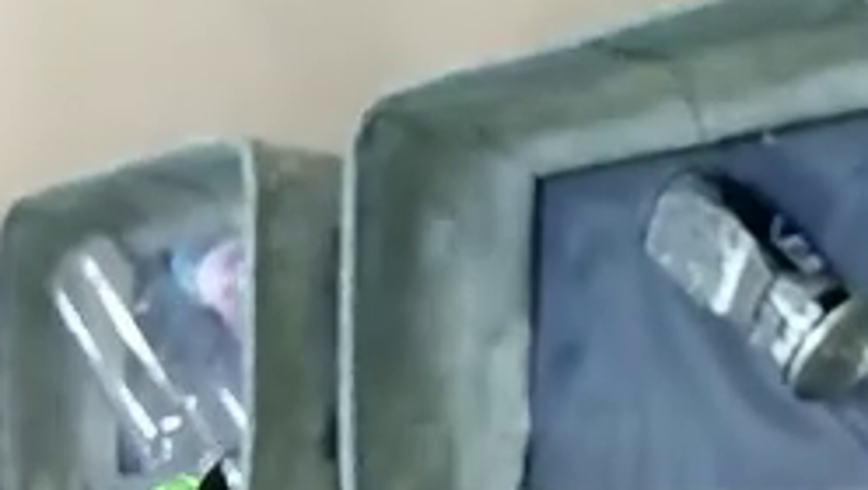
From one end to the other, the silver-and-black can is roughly twelve centimetres.
